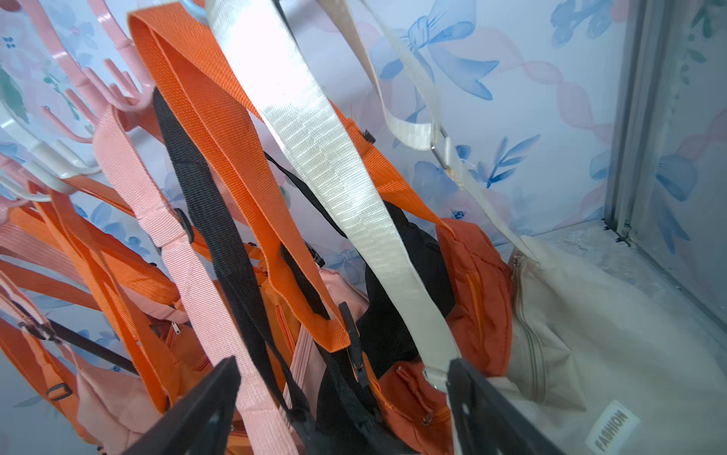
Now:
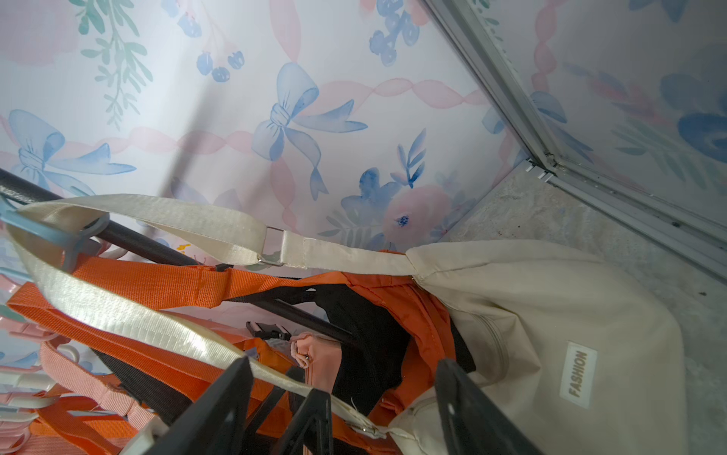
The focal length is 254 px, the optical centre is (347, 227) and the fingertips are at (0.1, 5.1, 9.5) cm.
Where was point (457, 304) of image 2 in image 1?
[526, 313]
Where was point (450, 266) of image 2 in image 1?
[572, 272]
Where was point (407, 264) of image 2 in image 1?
[525, 247]
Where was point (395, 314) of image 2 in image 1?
[481, 290]
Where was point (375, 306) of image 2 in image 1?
[450, 273]
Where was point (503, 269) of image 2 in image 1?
[622, 301]
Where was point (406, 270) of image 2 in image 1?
[521, 252]
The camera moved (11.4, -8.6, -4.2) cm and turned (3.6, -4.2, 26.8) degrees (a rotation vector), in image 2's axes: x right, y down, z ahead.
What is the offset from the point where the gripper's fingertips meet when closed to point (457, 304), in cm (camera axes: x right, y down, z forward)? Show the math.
Match in image 1: (526, 313)
Lens distortion: small
With the camera's turn undone = (526, 313) rotated by (-3.6, 4.2, -26.8) degrees = (583, 234)
Parallax in x = 583 - 457 = 126 px
Pixels from centre = 583 - 347 = 236 px
Depth = (focal length × move right - pixels from centre × move ahead) / parallax = (254 × 11.4 - 236 × (-4.2)) / 126 = (2895.6 - (-991.2)) / 126 = 3886.8 / 126 = 30.8 cm
Right of the camera ≈ 13.5 cm
Down from the camera ≈ 8.7 cm
Offset = (right, down, depth) - fingertips = (13.5, 8.7, 30.8) - (0.1, 5.1, 9.5) = (13.4, 3.6, 21.3) cm
Would the fingertips close on that exact spot? no
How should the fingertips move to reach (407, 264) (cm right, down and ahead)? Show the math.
Match in image 1: (525, 247)
Lens distortion: small
With the camera's turn undone = (525, 247) rotated by (-3.6, 4.2, -26.8) degrees = (546, 173)
Parallax in x = 546 - 407 = 139 px
Pixels from centre = 546 - 347 = 199 px
Depth = (focal length × move right - pixels from centre × move ahead) / parallax = (254 × 11.4 - 199 × (-4.2)) / 139 = (2895.6 - (-835.8)) / 139 = 3731.4 / 139 = 26.8 cm
Right of the camera ≈ 6.4 cm
Down from the camera ≈ 3.6 cm
Offset = (right, down, depth) - fingertips = (6.4, 3.6, 26.8) - (0.1, 5.1, 9.5) = (6.3, -1.5, 17.3) cm
Would the fingertips close on that exact spot? no
